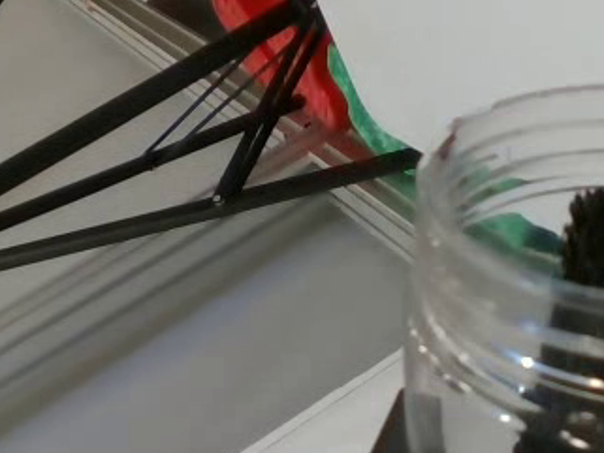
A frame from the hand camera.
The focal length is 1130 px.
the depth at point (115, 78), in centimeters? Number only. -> 179.4
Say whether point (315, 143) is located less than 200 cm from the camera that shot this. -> Yep
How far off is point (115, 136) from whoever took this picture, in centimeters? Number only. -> 146.1
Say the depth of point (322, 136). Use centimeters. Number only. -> 111.4
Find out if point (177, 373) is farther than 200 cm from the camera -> Nope
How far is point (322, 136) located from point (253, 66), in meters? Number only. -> 0.171
